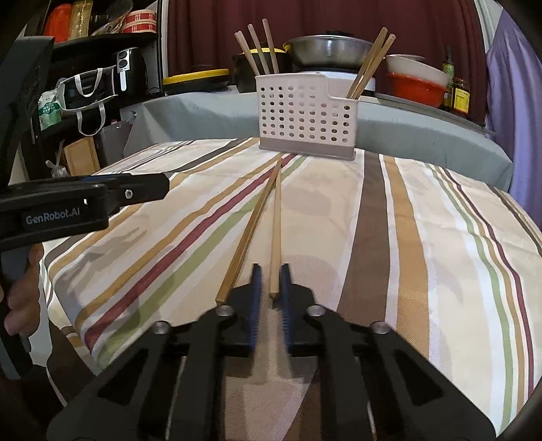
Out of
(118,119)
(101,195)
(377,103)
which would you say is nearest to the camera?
(101,195)

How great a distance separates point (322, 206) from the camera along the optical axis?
20.7 centimetres

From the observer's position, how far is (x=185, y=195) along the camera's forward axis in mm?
237

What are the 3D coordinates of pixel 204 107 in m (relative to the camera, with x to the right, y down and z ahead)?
(-0.215, -0.357, 0.580)

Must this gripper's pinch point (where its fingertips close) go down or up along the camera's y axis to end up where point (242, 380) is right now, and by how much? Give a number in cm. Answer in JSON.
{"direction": "down", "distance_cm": 4.1}

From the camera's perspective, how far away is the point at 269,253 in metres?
0.153

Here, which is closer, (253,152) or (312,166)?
(312,166)

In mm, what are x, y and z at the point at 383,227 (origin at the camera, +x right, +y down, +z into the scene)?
(104, 8, 173)

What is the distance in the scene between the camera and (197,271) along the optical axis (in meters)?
0.138

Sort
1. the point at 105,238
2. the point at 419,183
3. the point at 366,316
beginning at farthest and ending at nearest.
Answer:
the point at 419,183 → the point at 105,238 → the point at 366,316

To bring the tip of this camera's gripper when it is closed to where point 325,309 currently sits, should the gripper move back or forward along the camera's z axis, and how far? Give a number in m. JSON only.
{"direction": "back", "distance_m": 0.050}

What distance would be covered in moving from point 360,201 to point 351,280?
11.4 cm

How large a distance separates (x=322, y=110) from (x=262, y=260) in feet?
0.913

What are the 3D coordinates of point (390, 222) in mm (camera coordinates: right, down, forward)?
(115, 3, 179)

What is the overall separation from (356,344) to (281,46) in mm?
1194

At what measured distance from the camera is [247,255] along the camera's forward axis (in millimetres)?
151

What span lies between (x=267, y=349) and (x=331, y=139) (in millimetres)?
330

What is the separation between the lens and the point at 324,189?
0.782 ft

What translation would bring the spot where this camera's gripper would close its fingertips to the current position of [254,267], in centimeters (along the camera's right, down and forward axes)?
(-1.1, -0.8, -0.7)

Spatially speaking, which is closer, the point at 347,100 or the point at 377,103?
the point at 347,100

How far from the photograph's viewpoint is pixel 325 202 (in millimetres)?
214

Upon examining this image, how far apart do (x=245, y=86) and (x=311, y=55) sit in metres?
0.274

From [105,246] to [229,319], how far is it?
0.570 feet

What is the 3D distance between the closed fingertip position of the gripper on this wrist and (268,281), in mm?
5

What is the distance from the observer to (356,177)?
27.2 cm

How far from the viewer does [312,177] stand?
0.884ft

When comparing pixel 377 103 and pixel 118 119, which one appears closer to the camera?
pixel 377 103
